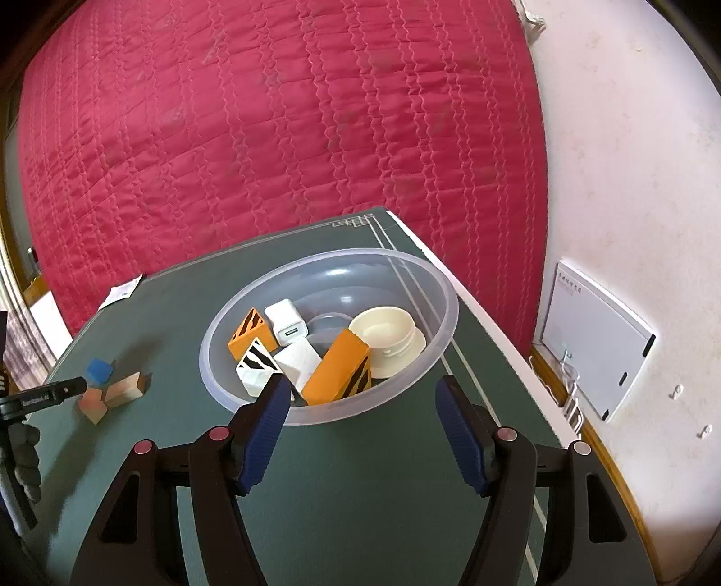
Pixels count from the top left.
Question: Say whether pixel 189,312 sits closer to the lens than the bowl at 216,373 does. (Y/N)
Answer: N

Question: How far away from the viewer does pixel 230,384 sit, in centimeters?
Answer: The distance from the camera to pixel 230,384 is 19.0 cm.

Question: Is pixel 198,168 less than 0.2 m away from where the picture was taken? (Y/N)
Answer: N

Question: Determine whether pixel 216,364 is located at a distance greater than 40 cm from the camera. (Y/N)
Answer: N

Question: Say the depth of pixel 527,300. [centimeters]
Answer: The distance between the lens and pixel 527,300 is 79.7 cm.

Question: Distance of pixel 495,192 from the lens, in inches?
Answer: Seen from the camera, pixel 495,192 lies at a depth of 23.8 in.

